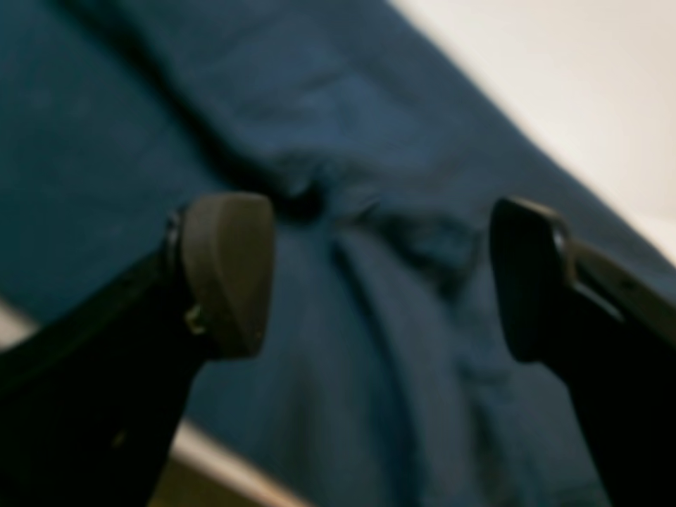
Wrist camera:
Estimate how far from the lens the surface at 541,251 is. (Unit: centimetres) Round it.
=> That's 7 centimetres.
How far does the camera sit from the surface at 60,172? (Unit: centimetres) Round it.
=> About 17 centimetres.
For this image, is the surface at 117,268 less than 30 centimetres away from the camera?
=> yes
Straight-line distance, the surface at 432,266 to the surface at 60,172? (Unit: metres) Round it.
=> It's about 0.17 metres.
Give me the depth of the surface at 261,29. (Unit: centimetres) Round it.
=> 18 centimetres from the camera.
